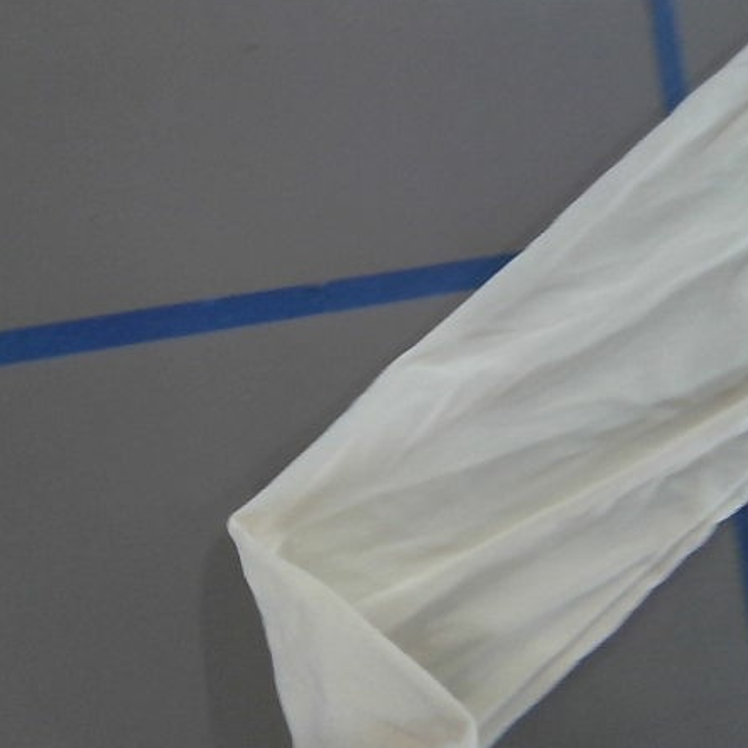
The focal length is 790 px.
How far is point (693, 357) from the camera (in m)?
0.266
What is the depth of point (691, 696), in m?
0.264
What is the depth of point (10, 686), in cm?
22.1
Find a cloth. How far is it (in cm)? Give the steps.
Position in the image: (525, 473)
Opposite edges: (506, 269), (734, 509)
Span in pixels = √((734 - 506)² + (509 - 269)²) = 331 px
Actual span ≈ 11.2 cm
Distance from the camera = focal length · actual span / span in pixels = 790 · 11.2 / 331 = 26.7 cm
